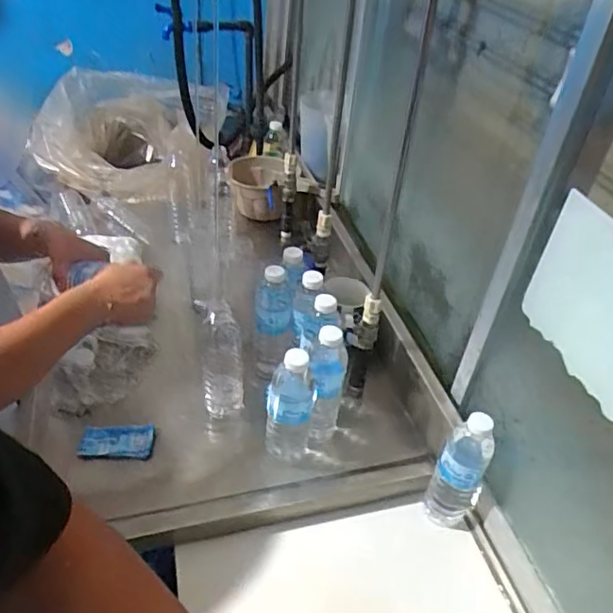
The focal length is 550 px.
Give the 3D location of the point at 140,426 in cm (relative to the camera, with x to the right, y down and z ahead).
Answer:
(-24.8, 17.9, 82.3)

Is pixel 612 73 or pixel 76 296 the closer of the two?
pixel 612 73

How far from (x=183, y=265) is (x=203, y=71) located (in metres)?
0.640

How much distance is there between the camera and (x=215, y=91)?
151.0 cm

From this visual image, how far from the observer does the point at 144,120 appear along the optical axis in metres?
1.469

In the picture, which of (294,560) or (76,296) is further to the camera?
(294,560)

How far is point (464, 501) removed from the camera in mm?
800

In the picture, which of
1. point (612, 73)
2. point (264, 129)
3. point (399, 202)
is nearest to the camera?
point (612, 73)

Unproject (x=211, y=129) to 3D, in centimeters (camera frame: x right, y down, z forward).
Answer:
(-26.5, -49.1, 153.3)

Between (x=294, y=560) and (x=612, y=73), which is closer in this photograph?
(x=612, y=73)

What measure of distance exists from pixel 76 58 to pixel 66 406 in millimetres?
1187

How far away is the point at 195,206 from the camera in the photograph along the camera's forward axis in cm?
112.1

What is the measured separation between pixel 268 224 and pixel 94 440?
2.065ft

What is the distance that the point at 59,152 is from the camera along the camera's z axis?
125.4 cm

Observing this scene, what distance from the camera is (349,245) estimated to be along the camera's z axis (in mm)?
1112

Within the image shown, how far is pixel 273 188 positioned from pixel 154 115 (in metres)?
0.509

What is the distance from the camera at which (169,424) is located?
841 mm

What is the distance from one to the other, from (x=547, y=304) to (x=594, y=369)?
0.300ft

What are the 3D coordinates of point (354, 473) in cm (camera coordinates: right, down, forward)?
(7.0, 24.2, 79.8)

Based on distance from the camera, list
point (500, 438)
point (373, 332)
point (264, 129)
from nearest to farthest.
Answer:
1. point (500, 438)
2. point (373, 332)
3. point (264, 129)

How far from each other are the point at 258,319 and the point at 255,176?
0.543 meters

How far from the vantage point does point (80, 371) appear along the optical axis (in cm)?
88.8

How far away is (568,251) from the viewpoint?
58.3 cm
